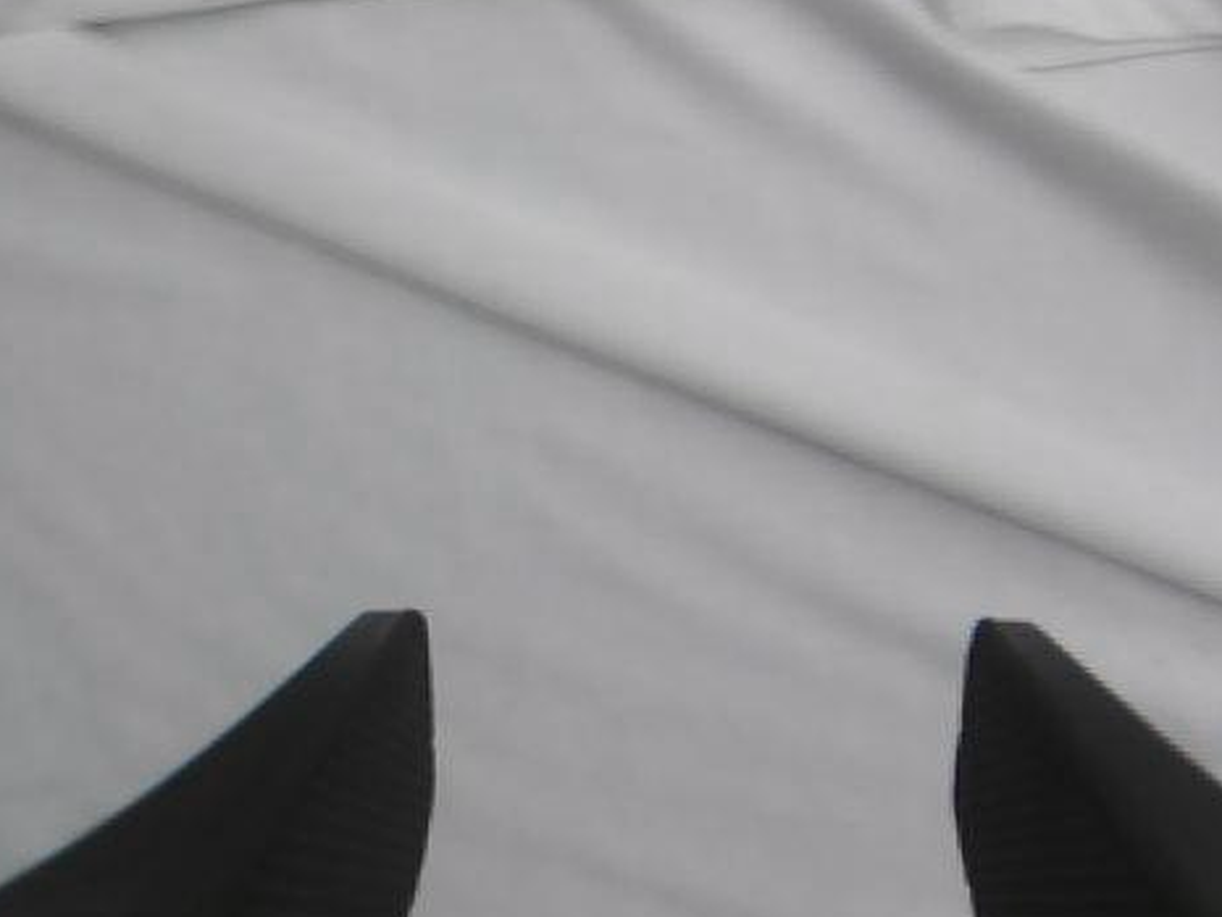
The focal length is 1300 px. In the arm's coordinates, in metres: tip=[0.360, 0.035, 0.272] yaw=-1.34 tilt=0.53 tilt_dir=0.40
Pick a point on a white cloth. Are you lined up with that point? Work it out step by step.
White cloth: at (689, 298)
Where the gripper would land: (759, 626)
Offset right in the picture ≈ -0.018 m
Offset up in the picture ≈ 0.079 m
Picture right, in the arm's axes = (cos(yaw), sin(yaw)) = (cos(-1.34), sin(-1.34)) = (0.229, -0.973)
Picture up, in the arm's axes = (-sin(yaw), cos(yaw)) = (0.973, 0.229)
Move = offset right * picture right + offset up * picture up = -0.018 * (0.229, -0.973) + 0.079 * (0.973, 0.229) = (0.073, 0.036) m
New position = tip + move = (0.360, 0.035) + (0.073, 0.036) = (0.433, 0.071) m
Distance to move = sqrt(0.073^2 + 0.036^2) = 0.081 m
Lined up (within 0.02 m)? 0.081 >= 0.02, so no
